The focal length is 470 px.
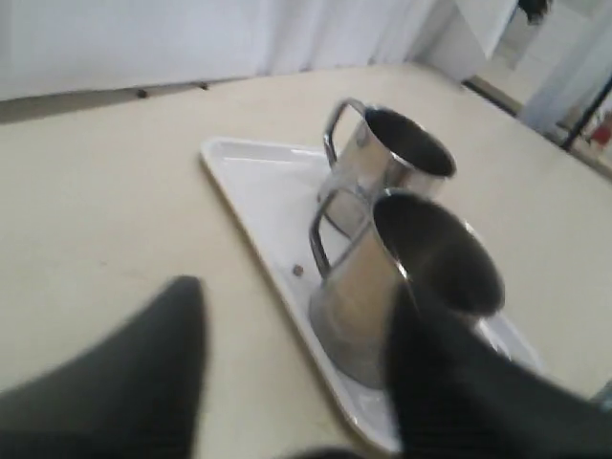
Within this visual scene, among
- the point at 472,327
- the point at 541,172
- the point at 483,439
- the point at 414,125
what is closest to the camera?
the point at 483,439

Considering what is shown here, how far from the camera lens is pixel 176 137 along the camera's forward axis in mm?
376

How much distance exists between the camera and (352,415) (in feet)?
0.790

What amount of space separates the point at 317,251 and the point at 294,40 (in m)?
0.341

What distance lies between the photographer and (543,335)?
392 millimetres

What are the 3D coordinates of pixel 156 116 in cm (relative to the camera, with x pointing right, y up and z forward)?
(-12.0, 7.5, 38.6)

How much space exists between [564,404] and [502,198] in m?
0.585

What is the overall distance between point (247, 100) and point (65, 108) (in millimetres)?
191

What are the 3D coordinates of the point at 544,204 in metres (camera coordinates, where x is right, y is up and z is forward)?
(0.336, 0.005, 0.662)

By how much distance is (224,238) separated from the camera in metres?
0.308

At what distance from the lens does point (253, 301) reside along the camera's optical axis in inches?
10.97

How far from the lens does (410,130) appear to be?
0.387 meters

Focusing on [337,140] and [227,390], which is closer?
[227,390]

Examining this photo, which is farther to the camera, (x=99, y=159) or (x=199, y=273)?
(x=99, y=159)

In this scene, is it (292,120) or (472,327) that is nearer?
(472,327)

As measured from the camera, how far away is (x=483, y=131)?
831 mm

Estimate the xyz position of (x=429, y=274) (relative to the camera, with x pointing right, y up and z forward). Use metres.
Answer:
(0.075, -0.040, 0.282)

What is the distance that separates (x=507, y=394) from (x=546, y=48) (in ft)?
6.180

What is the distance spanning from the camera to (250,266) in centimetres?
30.0

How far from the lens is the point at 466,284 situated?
266 millimetres

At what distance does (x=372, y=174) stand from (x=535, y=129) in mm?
1017

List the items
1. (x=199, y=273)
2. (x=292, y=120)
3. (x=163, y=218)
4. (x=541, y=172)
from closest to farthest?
(x=199, y=273)
(x=163, y=218)
(x=292, y=120)
(x=541, y=172)

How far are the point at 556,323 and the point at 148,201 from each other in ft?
1.166
